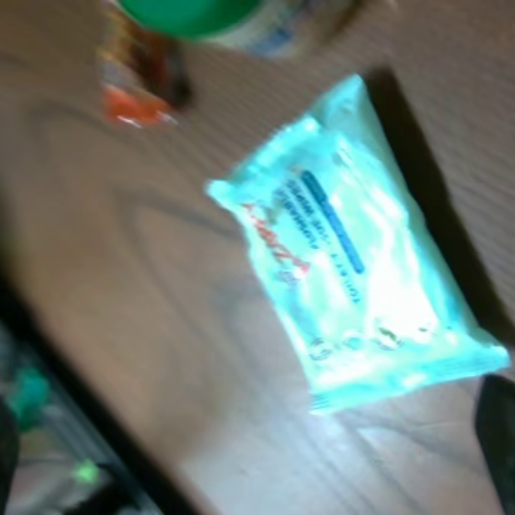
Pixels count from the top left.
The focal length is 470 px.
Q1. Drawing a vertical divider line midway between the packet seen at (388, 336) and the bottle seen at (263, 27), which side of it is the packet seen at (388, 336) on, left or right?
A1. right

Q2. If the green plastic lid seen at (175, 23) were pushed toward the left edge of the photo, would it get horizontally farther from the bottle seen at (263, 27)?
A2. yes

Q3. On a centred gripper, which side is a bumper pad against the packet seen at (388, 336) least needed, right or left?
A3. left

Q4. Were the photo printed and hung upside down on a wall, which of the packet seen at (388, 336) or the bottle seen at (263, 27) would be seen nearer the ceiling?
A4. the packet

